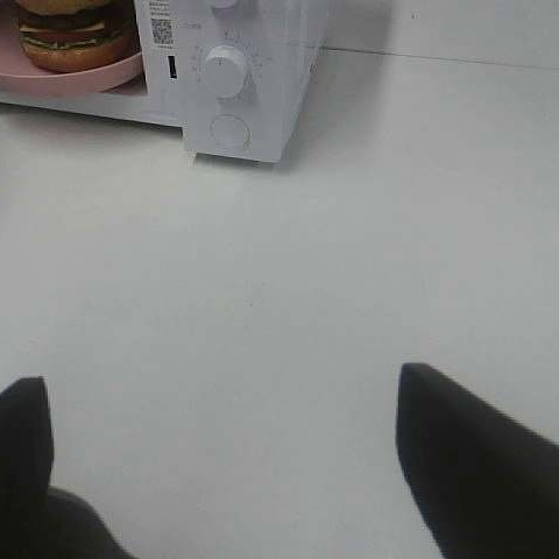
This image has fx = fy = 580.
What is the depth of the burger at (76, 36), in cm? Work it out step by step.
True span ≈ 10.2 cm
Endpoints: (20, 36), (132, 36)
Span in the image = 132 − 20 = 112 px
Depth = focal length × true span ÷ span in the image = 580 × 10.2 ÷ 112 = 52.8 cm
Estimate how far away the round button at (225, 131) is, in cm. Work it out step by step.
True span ≈ 3.4 cm
Endpoints: (211, 131), (248, 131)
Span in the image = 248 − 211 = 37 px
Depth = focal length × true span ÷ span in the image = 580 × 3.4 ÷ 37 = 53.3 cm
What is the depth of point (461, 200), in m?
0.51
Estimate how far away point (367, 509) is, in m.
0.34
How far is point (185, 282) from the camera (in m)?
0.46
